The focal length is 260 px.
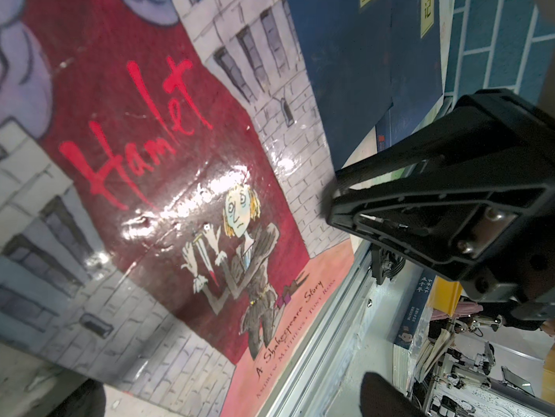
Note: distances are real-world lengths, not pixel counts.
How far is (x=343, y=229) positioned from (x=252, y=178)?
0.187ft

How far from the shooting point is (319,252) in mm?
176

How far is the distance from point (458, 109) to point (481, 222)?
6.2 cm

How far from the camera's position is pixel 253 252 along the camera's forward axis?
13.1cm

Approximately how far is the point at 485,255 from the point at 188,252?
0.125m

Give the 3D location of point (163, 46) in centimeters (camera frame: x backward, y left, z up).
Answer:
(-7.5, 3.3, 4.3)

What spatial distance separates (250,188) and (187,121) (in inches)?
1.57

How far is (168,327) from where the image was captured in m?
0.102

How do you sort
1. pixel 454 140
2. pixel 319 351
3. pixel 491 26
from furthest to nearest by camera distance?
1. pixel 491 26
2. pixel 319 351
3. pixel 454 140

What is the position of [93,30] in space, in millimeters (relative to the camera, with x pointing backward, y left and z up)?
(-61, 45, 40)

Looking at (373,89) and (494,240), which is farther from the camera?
(373,89)

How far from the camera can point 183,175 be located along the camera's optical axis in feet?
0.291

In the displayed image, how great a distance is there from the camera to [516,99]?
0.156m

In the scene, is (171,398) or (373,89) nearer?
(171,398)

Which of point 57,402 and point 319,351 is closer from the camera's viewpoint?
point 57,402

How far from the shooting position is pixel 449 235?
0.134 m

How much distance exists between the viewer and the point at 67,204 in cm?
6.3

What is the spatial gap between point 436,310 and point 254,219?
877mm

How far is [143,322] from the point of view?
0.303 feet

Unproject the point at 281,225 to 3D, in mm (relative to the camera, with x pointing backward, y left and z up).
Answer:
(-138, -1, -9)

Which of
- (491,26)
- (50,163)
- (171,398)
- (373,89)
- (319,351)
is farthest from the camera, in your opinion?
(491,26)

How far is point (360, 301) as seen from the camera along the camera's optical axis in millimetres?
332

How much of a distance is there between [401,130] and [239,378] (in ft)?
0.889
